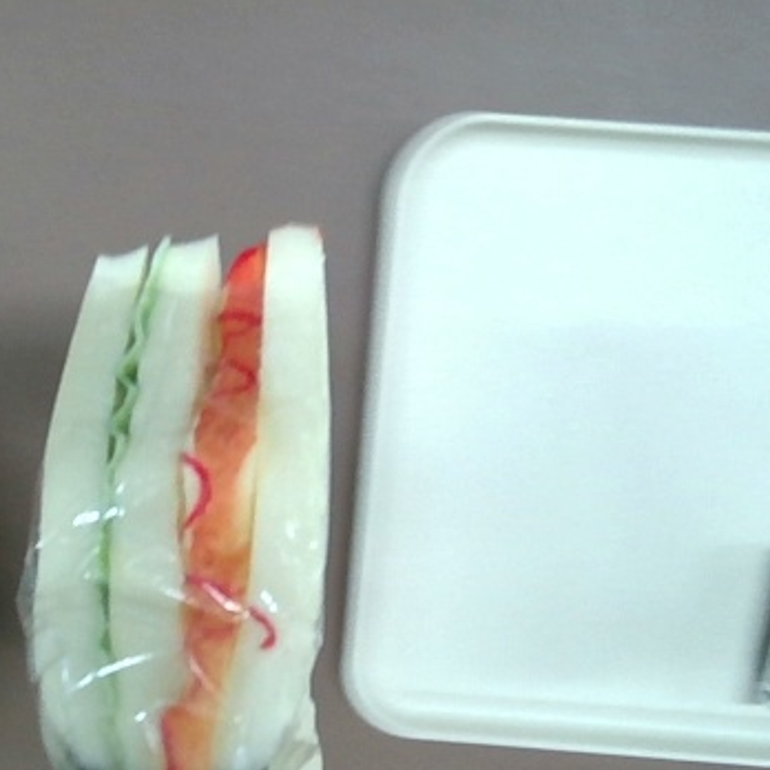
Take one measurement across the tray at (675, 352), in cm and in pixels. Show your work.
Real size ≈ 27.0 cm
Edge pixels: (659, 756), (704, 131)
Size in the image = √((704 − 659)² + (756 − 131)²) = 627 px
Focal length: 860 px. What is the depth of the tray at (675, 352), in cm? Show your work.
Distance from the camera = focal length × real size / size in the image = 860 × 27.0 / 627 = 37.0 cm
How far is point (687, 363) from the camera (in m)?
0.35
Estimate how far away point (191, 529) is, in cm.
13.3
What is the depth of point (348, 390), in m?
0.36
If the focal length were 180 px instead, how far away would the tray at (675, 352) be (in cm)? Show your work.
Distance from the camera = focal length × real size / size in the image = 180 × 27.0 / 627 = 7.8 cm
